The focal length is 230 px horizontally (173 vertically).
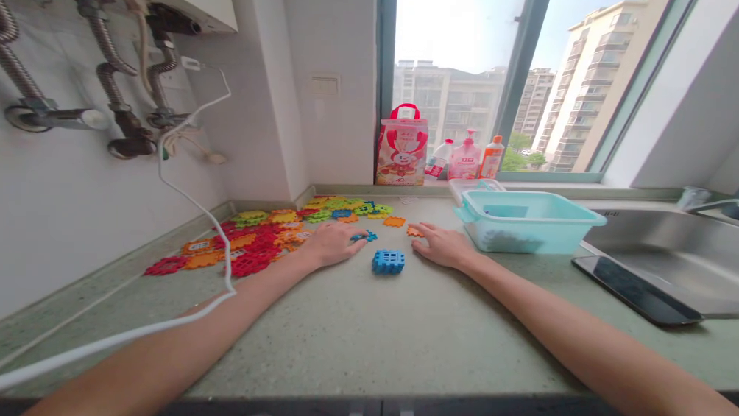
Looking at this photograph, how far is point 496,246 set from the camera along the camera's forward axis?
1.522 ft

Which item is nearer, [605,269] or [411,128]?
[605,269]

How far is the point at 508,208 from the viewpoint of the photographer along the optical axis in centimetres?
57.3

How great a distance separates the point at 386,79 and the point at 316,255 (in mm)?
704

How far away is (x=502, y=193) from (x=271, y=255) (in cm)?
55.3

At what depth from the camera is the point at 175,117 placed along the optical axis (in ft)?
1.394

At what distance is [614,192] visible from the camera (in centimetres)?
79.7

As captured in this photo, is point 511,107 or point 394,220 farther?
point 511,107

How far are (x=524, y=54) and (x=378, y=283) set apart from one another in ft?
3.039

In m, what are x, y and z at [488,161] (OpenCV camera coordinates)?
(0.420, -0.217, 0.746)

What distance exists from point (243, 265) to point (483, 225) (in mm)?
466

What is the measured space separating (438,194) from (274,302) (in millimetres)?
583

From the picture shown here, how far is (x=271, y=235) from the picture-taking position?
54.2 centimetres

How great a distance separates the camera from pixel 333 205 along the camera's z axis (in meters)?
0.702

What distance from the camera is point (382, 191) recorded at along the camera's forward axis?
2.566 ft

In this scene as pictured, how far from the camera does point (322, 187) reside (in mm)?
796

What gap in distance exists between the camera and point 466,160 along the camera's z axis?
73.1cm

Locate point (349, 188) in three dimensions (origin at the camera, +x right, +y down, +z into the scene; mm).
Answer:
(-69, -95, 796)

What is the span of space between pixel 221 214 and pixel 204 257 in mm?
195

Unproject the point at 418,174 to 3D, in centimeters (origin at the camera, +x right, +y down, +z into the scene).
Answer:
(16.9, -15.4, 75.2)
